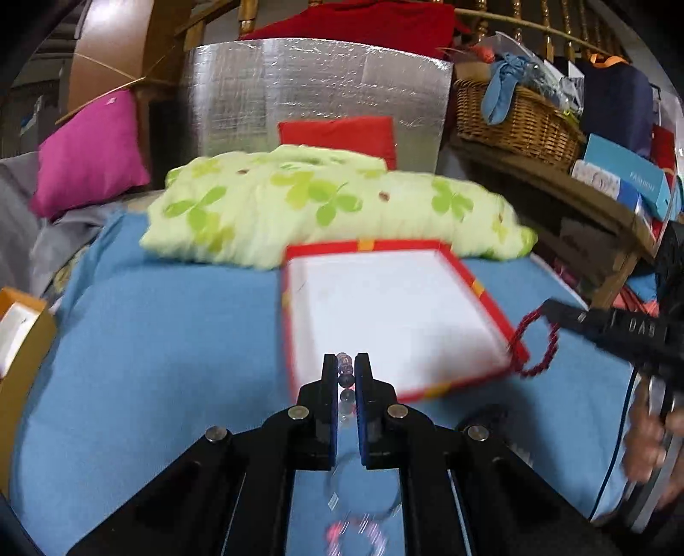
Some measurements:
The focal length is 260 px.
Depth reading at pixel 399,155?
About 90.8 centimeters.
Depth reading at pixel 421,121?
About 81.9 centimeters.
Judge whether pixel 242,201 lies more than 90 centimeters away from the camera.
No.
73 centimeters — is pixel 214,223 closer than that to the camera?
Yes.
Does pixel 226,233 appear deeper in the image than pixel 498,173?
No.
